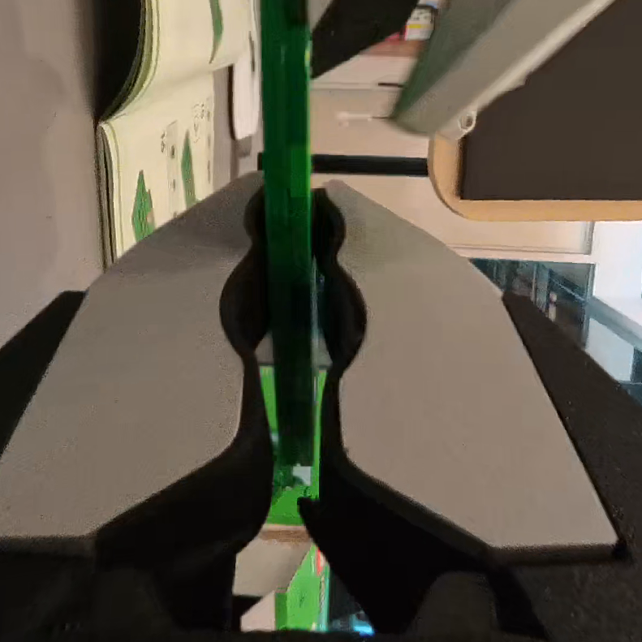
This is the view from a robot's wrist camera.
Q: Is the panel @ <285, 129> or is the surface at <312, 408> the farther one from the camera?
A: the surface at <312, 408>
Q: Estimate the camera's range to the surface at <355, 382>. Round it.
A: approx. 8 centimeters
Q: From the camera's point of view, which is nearer: the surface at <574, 256> or the surface at <129, 332>?
A: the surface at <129, 332>
Q: How much distance separates the camera from the surface at <32, 416>? Round it.
A: approx. 8 centimeters
Q: Kindly provide the distance between the panel @ <285, 129> and the surface at <476, 317>. Round it.
A: approx. 4 centimeters
Q: Give me the range from the camera to the surface at <299, 24>. Round it.
A: approx. 8 centimeters
